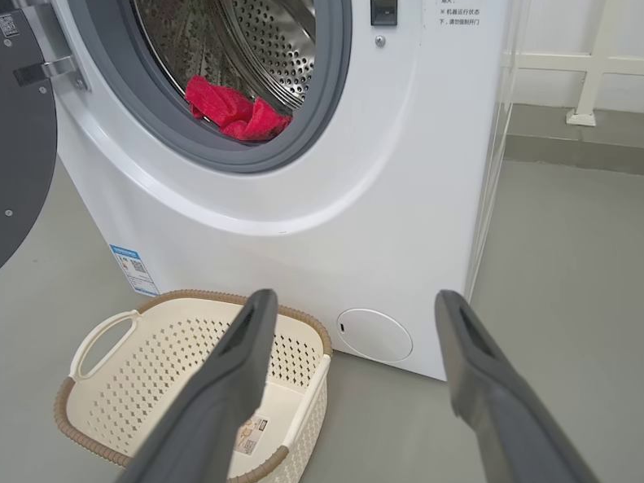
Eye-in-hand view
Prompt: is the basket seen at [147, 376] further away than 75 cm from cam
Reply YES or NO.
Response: NO.

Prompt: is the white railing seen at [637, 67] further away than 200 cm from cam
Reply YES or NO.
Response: NO.

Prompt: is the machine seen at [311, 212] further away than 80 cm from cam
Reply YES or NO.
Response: NO.

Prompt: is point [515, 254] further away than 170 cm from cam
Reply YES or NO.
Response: NO.

